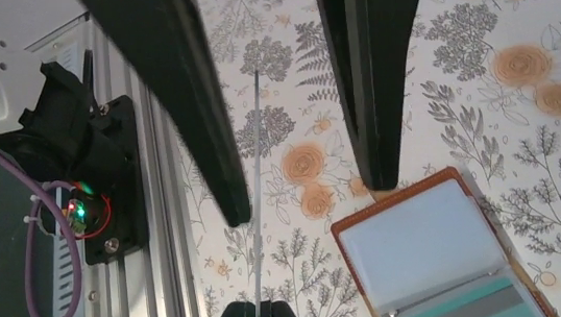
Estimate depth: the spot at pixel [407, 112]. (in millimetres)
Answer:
393
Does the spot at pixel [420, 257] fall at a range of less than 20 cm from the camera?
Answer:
No.
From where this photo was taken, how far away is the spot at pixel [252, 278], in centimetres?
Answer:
37.6
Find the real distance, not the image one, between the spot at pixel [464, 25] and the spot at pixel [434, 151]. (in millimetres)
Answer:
129
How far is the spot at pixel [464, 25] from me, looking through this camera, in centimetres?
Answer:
41.2
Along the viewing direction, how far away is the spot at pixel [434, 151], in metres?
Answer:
0.368
